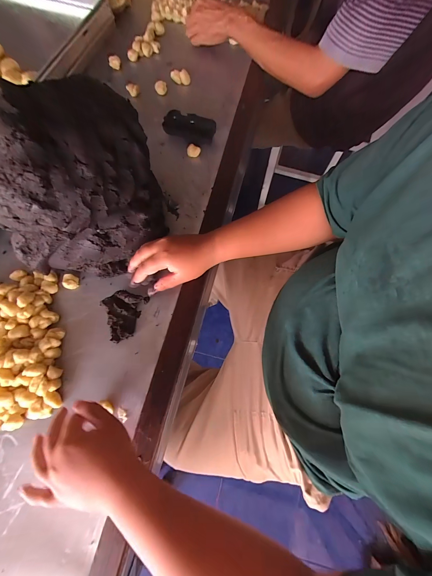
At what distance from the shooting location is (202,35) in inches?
22.71

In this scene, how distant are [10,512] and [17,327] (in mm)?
260

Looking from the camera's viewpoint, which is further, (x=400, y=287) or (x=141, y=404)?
(x=141, y=404)

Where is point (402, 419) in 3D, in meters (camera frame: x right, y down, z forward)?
(0.134, 0.094, 0.174)

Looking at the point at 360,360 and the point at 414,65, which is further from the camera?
the point at 414,65

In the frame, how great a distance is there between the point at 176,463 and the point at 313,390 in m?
0.351

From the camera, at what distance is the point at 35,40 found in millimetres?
676

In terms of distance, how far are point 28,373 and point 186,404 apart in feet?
0.958

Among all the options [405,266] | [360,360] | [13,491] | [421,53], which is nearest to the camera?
[405,266]

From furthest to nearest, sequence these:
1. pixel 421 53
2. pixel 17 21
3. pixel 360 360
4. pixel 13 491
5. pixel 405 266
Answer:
1. pixel 17 21
2. pixel 421 53
3. pixel 13 491
4. pixel 360 360
5. pixel 405 266

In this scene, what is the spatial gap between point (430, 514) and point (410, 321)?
12.4 cm

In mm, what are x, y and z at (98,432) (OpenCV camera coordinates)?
(-147, 181, 304)

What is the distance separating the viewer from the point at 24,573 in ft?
1.058

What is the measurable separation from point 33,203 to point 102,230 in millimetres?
98

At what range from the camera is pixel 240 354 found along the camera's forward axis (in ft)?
1.609

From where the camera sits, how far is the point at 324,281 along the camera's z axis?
1.118 ft

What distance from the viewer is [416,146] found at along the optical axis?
21.8 cm

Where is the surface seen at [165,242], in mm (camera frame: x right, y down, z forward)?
(-79, -70, 377)

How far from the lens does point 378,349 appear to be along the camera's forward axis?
0.708 ft

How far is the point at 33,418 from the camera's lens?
37.1cm

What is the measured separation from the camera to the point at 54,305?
16.90 inches

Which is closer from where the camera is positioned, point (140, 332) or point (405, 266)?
point (405, 266)

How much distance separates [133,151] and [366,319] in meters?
0.362
